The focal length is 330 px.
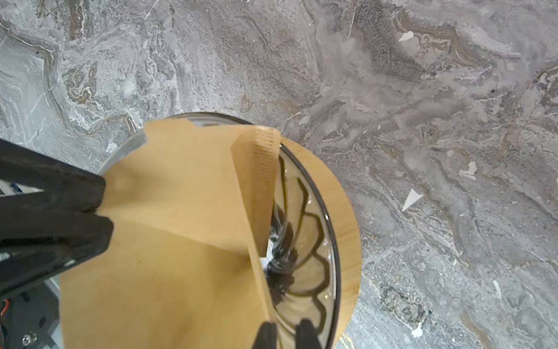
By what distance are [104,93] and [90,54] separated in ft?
0.17

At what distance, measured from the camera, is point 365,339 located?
26.6cm

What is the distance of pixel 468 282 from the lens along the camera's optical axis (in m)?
0.25

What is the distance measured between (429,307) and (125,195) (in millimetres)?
234

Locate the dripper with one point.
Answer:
(307,230)

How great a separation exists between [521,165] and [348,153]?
5.17 inches

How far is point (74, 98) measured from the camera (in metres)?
0.37

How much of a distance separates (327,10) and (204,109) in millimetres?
150

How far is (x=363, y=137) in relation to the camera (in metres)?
0.28

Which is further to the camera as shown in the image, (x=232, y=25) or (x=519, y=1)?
(x=232, y=25)

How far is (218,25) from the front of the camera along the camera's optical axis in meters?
0.33

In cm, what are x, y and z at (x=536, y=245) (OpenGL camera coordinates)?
(18.9, -4.8, -23.9)

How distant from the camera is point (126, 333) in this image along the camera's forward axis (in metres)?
0.13

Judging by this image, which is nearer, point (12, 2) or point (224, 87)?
point (224, 87)

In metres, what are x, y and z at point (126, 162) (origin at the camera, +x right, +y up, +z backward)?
(-0.059, 0.005, -0.127)

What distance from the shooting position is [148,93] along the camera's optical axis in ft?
1.14

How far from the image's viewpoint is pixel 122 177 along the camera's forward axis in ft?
0.42

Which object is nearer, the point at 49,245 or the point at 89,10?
the point at 49,245
